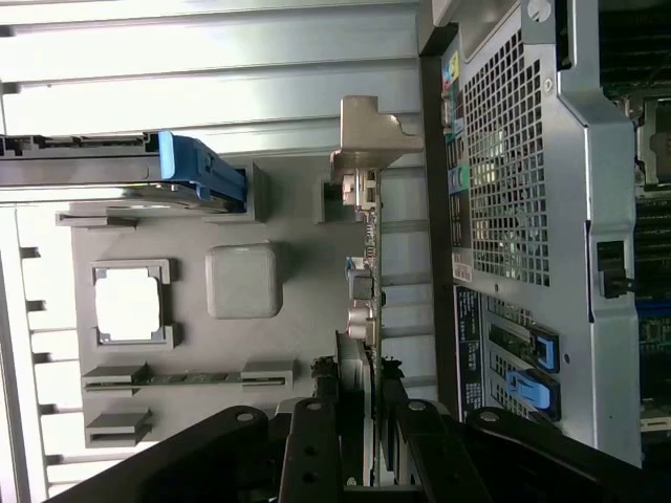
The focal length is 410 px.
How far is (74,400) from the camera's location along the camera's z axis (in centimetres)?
31.1

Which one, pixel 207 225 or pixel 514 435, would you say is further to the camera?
pixel 207 225

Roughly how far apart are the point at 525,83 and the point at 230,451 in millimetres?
177

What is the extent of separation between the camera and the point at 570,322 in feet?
0.506

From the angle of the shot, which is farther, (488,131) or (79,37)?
(79,37)

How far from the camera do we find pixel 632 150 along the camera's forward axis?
138mm

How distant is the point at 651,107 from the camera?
0.929 ft

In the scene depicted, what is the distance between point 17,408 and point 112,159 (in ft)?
0.893

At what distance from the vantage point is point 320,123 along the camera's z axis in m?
0.303

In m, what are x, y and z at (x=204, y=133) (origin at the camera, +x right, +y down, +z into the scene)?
(-0.095, -0.091, 0.303)

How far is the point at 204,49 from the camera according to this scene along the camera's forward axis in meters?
0.298

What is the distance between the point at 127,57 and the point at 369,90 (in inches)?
7.03

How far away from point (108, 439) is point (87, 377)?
4.5cm

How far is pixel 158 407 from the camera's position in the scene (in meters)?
0.305

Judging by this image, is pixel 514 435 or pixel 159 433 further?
pixel 159 433

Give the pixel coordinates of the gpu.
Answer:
(363, 284)

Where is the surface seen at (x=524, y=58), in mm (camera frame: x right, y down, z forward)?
(81, -84, 173)

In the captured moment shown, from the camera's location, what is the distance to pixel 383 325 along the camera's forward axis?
0.313 meters
